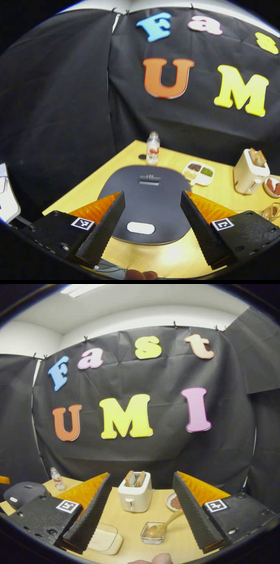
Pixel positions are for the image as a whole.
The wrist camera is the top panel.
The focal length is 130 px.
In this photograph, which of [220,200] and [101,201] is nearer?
[101,201]

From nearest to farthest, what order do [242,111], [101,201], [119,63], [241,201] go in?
[101,201], [241,201], [242,111], [119,63]

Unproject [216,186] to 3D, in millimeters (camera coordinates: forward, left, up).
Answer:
(442, -334, -239)

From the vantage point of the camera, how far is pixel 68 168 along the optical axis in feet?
2.641

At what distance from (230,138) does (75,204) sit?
87.1 centimetres

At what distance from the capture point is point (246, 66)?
0.366m

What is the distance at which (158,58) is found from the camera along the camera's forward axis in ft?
1.880

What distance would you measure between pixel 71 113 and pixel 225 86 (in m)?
0.921

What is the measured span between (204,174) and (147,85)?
64.4 centimetres

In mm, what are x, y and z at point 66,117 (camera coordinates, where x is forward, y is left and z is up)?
(678, 473, 162)

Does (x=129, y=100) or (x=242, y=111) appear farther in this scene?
(x=129, y=100)

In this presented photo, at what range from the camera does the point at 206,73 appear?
509 millimetres

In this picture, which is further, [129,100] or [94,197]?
[129,100]

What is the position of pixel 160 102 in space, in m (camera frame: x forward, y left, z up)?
(0.700, -0.116, 0.251)

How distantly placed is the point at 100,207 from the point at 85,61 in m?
0.846

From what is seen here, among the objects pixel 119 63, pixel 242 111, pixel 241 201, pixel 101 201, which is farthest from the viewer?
pixel 119 63

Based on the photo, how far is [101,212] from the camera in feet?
0.307

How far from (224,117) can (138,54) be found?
0.686 m

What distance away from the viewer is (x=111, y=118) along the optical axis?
88.9 centimetres

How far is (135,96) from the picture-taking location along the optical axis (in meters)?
0.740

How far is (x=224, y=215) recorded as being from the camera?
6.9cm

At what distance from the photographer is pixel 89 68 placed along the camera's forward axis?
619mm

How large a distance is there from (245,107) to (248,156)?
0.325m
